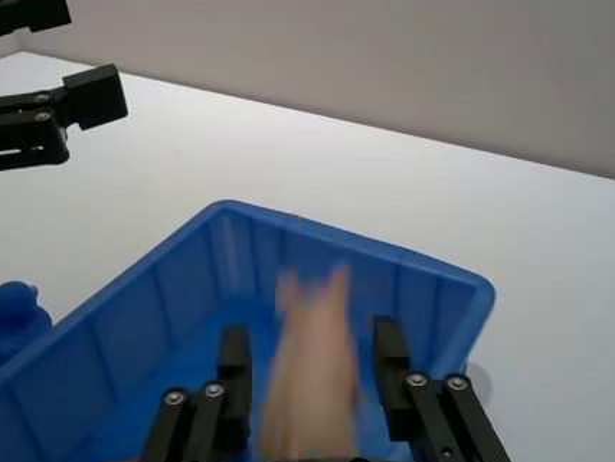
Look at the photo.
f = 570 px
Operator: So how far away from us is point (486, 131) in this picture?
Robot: Its depth is about 53.6 centimetres.
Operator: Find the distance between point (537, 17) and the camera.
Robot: It's about 45.5 centimetres away.
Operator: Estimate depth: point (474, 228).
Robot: It's 44.2 centimetres away.
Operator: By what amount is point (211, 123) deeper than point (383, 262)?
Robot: Roughly 29.2 centimetres farther from the camera.
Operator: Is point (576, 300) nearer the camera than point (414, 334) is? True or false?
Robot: false
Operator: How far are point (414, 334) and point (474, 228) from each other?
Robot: I'd say 15.0 centimetres.
